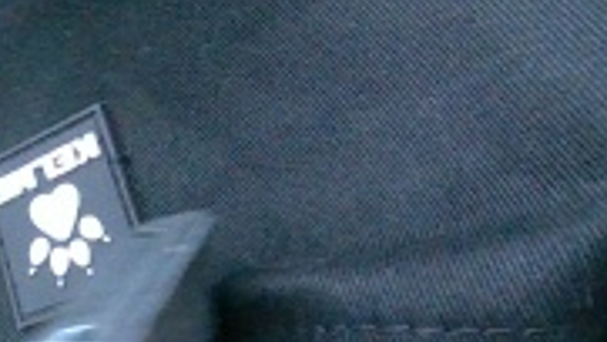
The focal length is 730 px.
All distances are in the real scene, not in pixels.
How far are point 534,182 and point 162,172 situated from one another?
0.06m

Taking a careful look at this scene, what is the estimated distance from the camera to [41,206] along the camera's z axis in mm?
138

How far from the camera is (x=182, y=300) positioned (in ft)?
0.29

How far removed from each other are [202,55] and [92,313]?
50 millimetres

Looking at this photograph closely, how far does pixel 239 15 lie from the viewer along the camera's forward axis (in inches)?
4.47

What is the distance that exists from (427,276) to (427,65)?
0.03 m

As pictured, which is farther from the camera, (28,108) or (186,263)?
(28,108)

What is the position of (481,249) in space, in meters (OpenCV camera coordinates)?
(0.023, 0.010, 0.093)

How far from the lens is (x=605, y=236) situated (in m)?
0.09

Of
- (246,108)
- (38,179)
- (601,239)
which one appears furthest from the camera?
(38,179)

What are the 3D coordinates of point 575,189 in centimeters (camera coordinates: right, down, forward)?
(3.4, 0.2, 9.0)

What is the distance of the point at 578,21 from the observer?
0.301ft

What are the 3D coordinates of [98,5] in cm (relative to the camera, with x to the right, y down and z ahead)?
(-3.4, -2.8, 12.6)

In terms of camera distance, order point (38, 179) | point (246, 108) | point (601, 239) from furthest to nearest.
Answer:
point (38, 179), point (246, 108), point (601, 239)

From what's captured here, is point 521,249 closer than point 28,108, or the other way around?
point 521,249

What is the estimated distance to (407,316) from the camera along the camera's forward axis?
0.09 m

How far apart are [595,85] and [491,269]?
27 mm

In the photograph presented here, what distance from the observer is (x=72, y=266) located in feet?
0.43

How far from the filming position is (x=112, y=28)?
12.6 centimetres

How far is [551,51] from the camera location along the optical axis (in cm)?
9.2

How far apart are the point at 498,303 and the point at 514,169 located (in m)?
0.02
